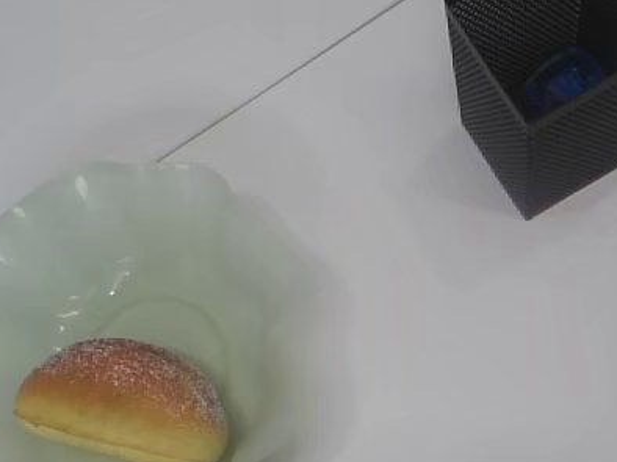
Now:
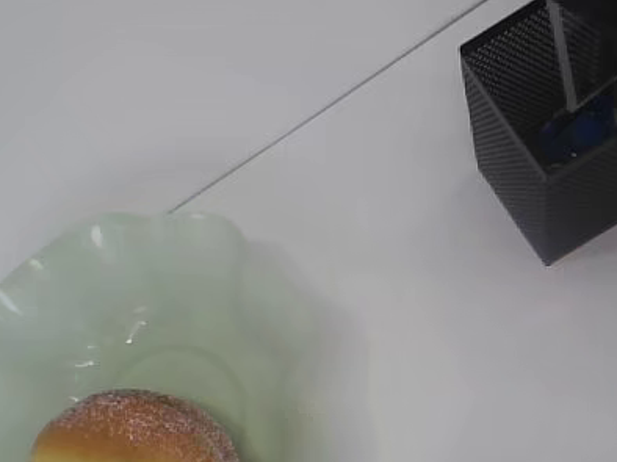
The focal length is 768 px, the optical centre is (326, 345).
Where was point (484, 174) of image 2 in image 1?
[467, 128]
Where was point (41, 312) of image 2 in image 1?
[25, 261]
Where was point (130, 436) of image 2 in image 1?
[115, 382]
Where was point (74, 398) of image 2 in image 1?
[58, 347]
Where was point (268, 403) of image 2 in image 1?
[251, 353]
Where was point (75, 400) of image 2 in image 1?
[60, 348]
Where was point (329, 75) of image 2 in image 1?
[315, 27]
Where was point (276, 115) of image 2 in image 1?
[261, 66]
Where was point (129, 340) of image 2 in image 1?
[112, 291]
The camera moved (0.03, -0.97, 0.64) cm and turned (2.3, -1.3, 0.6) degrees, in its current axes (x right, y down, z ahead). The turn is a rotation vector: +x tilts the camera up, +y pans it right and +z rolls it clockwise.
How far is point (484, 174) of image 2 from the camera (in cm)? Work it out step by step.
In image 1: (467, 128)
Lens distortion: small
Corrected for the turn = (467, 128) rotated by (-2.3, 1.3, -0.6) degrees = (481, 159)
Parallax in y = 159 - 174 = -15 px
Pixels from centre = 159 - 345 = -186 px
Depth = (focal length × move down - pixels from centre × move ahead) / parallax = (768 × (-0.97) - (-186) × 0.64) / (-15) = (-744.96 - (-119.04)) / (-15) = -625.92 / (-15) = 41.7 cm
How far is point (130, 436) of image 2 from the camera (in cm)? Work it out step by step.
In image 1: (115, 382)
Lens distortion: small
Corrected for the turn = (115, 382) rotated by (-2.3, 1.3, -0.6) degrees = (134, 415)
Parallax in y = 415 - 436 = -21 px
Pixels from centre = 415 - 345 = 70 px
Depth = (focal length × move down - pixels from centre × move ahead) / parallax = (768 × (-0.97) - 70 × 0.64) / (-21) = (-744.96 - 44.8) / (-21) = -789.76 / (-21) = 37.6 cm
